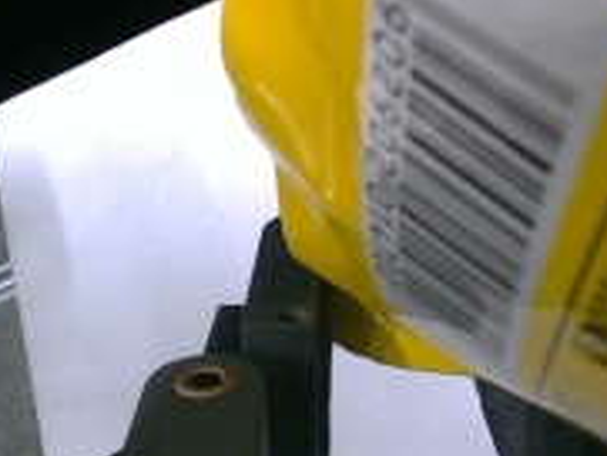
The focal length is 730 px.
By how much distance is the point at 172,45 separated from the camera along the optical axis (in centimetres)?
37.9

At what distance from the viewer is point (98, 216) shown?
0.316 metres

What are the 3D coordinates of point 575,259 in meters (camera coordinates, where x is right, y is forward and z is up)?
(0.019, 0.051, -0.002)

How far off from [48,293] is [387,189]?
0.852ft

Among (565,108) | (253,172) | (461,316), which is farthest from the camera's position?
(253,172)

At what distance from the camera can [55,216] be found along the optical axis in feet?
1.061

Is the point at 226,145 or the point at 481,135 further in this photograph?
the point at 226,145

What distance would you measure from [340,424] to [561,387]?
0.169m

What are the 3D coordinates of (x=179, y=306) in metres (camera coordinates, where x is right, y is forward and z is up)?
(-0.045, 0.272, -0.029)

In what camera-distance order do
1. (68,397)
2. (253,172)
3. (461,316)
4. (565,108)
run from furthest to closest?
(253,172) → (68,397) → (461,316) → (565,108)

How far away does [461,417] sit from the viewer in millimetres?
213

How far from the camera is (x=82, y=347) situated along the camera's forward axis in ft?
0.897

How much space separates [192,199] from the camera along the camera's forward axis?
0.306m

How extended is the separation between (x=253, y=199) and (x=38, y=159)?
12.2 centimetres

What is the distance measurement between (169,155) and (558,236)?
289 millimetres

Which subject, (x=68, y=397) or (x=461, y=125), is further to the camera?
(x=68, y=397)

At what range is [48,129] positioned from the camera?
0.364 metres

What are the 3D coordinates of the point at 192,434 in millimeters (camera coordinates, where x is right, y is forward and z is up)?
(-10, 67, -19)

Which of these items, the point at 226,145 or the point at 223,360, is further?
the point at 226,145

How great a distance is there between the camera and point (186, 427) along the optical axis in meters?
0.068

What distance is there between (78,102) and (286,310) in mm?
316

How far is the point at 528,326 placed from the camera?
0.194ft
